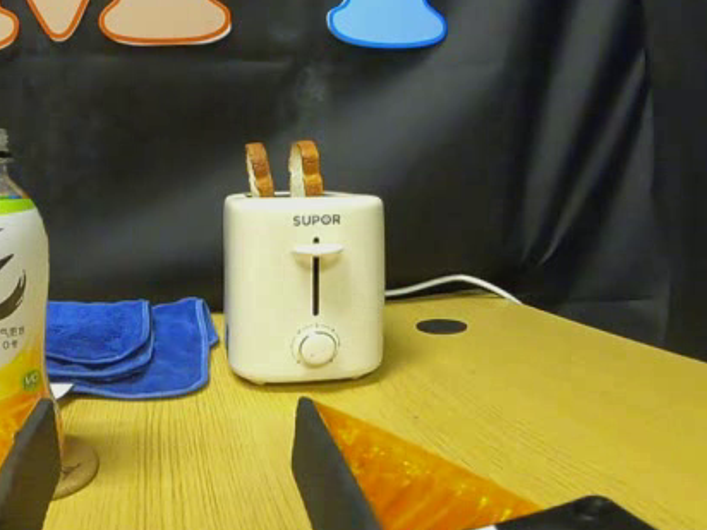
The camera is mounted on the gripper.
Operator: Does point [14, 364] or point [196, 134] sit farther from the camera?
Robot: Point [196, 134] sits farther back.
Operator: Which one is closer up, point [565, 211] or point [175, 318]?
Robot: The nearer one is point [175, 318].
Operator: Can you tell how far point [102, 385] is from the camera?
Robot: Close to 36.4 centimetres.
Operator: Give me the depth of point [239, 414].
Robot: Somewhere near 36.2 centimetres.
